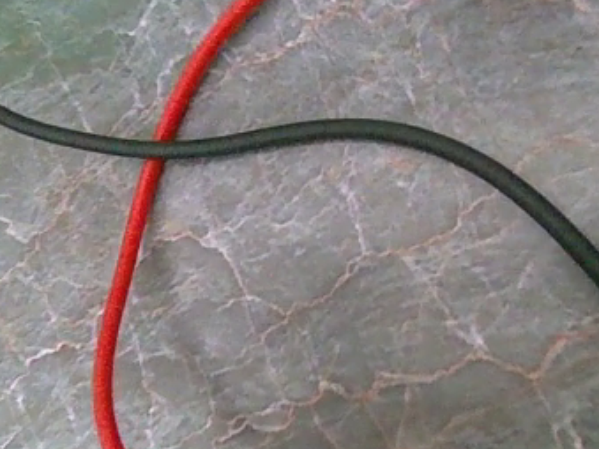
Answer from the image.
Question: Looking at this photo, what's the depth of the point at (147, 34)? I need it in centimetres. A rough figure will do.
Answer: 13

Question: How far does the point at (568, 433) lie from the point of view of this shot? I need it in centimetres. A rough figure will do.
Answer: 9

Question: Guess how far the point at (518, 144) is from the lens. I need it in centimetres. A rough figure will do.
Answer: 10

